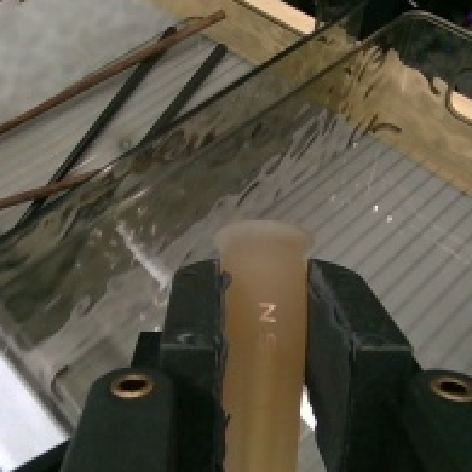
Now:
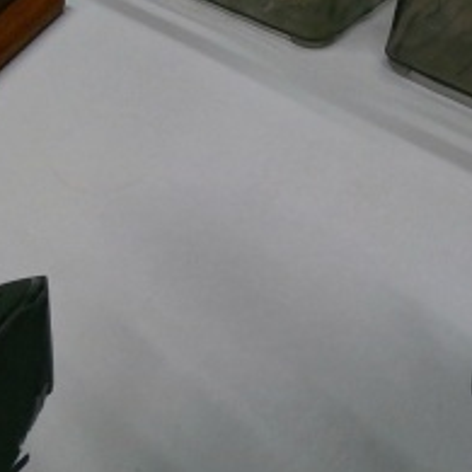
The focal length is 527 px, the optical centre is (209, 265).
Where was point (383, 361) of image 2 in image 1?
out of view
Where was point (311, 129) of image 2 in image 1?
out of view
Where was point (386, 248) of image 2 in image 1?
out of view
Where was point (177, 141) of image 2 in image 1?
out of view
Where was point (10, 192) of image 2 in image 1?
out of view
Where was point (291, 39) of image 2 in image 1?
out of view
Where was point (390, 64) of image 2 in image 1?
out of view
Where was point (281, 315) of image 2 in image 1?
out of view
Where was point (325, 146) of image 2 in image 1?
out of view
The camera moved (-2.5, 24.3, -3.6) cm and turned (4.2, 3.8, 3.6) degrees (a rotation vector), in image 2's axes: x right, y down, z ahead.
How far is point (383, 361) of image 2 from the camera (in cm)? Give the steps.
Match in image 1: out of view, so can't triangulate
Depth by eye ≈ 13.2 cm
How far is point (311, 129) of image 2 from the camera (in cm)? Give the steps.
Match in image 1: out of view, so can't triangulate
Depth by eye ≈ 18.4 cm
